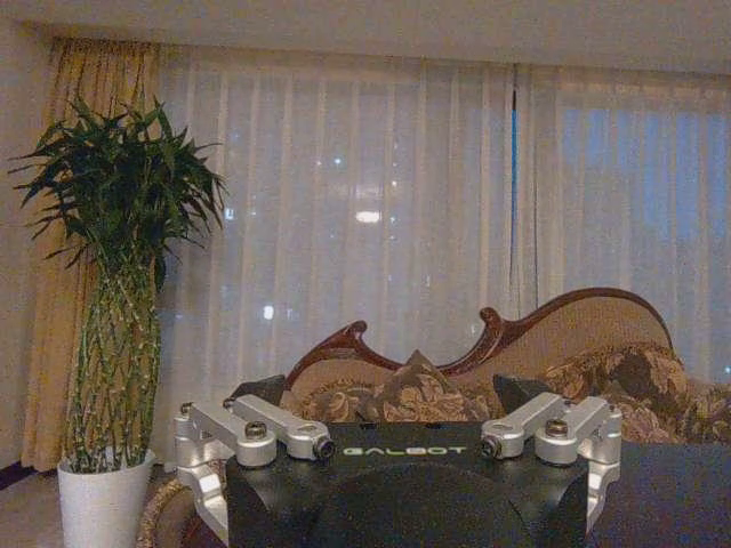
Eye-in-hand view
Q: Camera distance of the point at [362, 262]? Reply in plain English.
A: Looking through the camera, the point at [362, 262] is about 256.5 cm away.
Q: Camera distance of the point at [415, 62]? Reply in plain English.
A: Looking through the camera, the point at [415, 62] is about 261.5 cm away.
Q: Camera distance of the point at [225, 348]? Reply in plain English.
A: Looking through the camera, the point at [225, 348] is about 251.5 cm away.
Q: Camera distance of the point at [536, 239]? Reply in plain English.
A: Looking through the camera, the point at [536, 239] is about 263.1 cm away.
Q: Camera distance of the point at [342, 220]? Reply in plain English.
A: Looking through the camera, the point at [342, 220] is about 256.6 cm away.
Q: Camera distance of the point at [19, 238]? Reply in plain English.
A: Looking through the camera, the point at [19, 238] is about 227.0 cm away.
